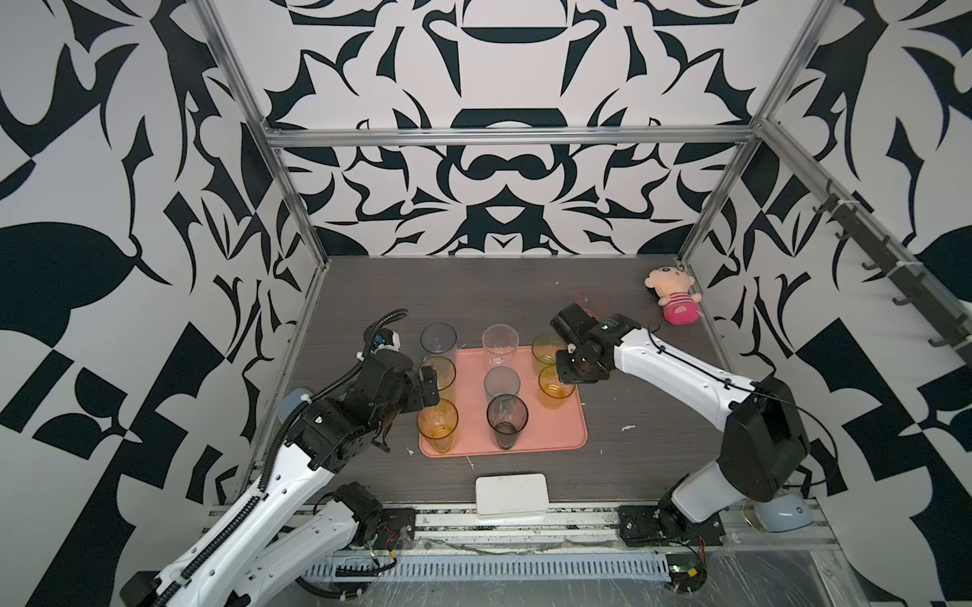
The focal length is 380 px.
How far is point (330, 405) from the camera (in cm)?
50.3
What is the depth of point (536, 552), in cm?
73.4
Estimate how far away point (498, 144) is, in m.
0.996
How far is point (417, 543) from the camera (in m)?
0.741
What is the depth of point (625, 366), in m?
0.591
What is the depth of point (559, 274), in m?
1.289
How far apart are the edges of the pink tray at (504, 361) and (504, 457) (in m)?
0.209
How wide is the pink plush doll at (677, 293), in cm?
14.3
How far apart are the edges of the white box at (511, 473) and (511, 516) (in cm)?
7.6
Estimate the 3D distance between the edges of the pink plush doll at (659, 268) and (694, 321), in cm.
17.3
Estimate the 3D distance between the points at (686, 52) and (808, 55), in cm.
24.8
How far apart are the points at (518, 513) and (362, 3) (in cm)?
105.1
